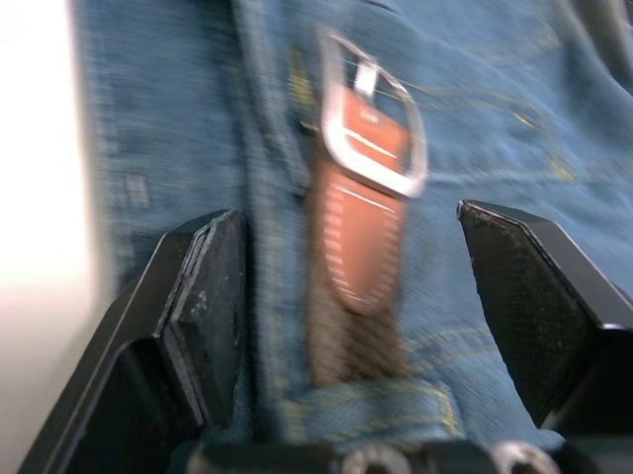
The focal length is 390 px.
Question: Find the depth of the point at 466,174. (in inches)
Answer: 5.7in

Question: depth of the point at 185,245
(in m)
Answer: 0.072m

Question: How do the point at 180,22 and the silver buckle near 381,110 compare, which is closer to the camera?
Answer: the point at 180,22

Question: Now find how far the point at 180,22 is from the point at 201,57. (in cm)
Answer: 1.2cm

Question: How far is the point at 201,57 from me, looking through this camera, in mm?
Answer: 104mm

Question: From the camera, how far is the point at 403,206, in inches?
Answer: 4.7in

